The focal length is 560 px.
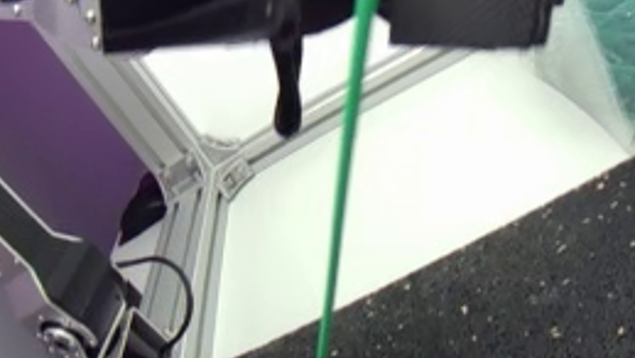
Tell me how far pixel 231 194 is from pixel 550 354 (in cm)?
51.9

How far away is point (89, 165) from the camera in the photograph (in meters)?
2.095

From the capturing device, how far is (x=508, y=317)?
0.336 m

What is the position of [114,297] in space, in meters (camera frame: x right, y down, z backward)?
(-0.160, 0.090, -0.409)

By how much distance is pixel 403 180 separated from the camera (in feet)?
1.812

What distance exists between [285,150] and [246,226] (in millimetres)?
139

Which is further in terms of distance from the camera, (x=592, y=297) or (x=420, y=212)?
(x=420, y=212)

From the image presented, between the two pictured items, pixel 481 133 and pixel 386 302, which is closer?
pixel 386 302

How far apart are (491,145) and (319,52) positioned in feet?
0.975

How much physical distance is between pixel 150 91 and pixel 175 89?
5.1 centimetres

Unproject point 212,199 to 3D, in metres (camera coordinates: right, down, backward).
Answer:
(-0.134, 0.025, -0.702)

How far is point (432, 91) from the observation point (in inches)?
26.41

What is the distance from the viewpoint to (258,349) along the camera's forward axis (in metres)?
0.445

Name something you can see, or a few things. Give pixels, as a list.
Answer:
- tie [354, 118]

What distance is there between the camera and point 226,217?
707 mm

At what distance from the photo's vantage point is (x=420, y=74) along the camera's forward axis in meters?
0.708

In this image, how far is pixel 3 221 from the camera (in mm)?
353

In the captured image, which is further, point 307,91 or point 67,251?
point 307,91
